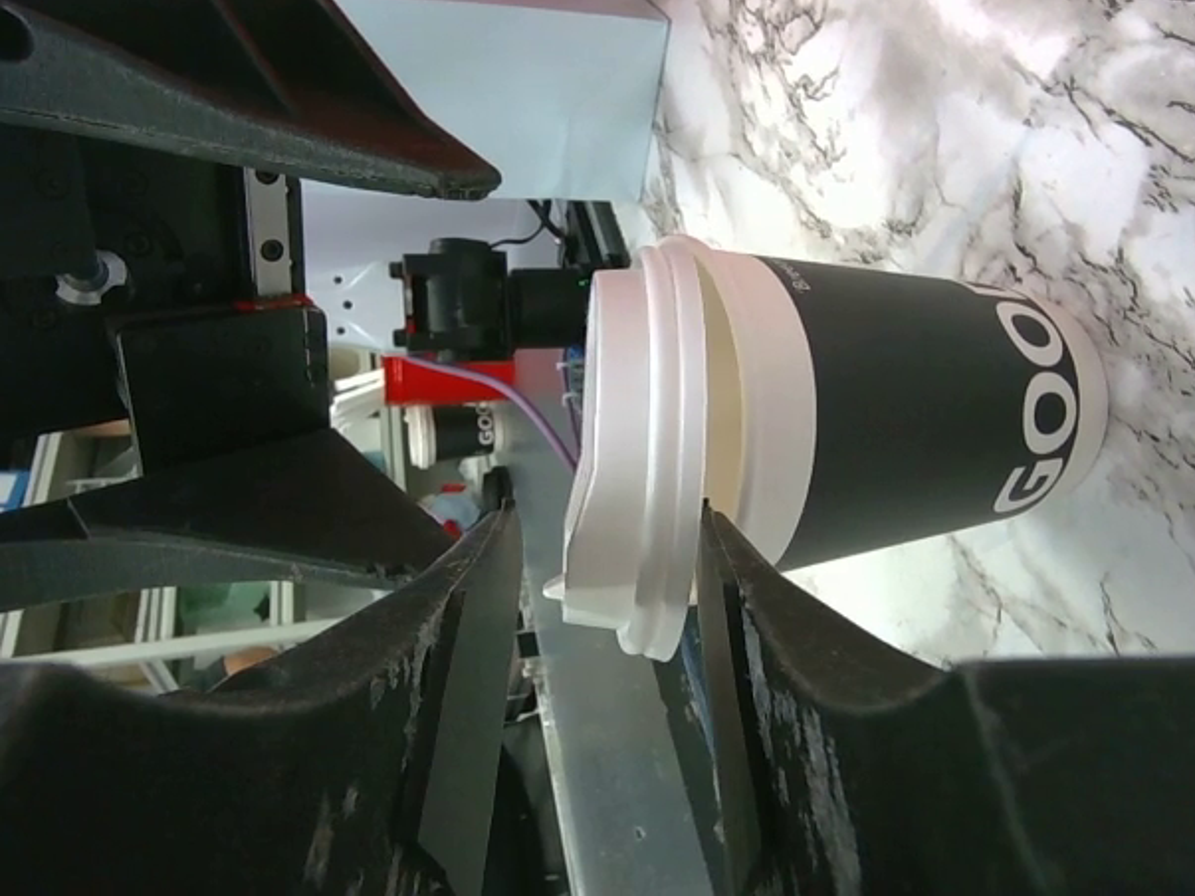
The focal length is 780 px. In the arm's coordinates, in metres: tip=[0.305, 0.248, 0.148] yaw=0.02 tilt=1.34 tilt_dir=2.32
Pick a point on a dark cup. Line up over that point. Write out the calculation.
Dark cup: pixel (892, 411)
Going straight down, the gripper lands at: (798, 512)
Gap right in the picture ≈ 0.003 m
Gap up in the picture ≈ 0.021 m
Picture right, in the arm's axes = (cos(yaw), sin(yaw)) = (cos(0.02), sin(0.02)) = (1.000, 0.020)
Picture up, in the arm's axes = (-sin(yaw), cos(yaw)) = (-0.020, 1.000)
Move = gap right × picture right + gap up × picture up = 0.003 × (1.000, 0.020) + 0.021 × (-0.020, 1.000) = (0.003, 0.021) m
Goal = tip + move = (0.305, 0.248) + (0.003, 0.021) = (0.308, 0.269) m
Distance to move = √(0.003² + 0.021²) = 0.021 m
Already lined up (within 0.02 m)? 0.021 ≥ 0.02, so no
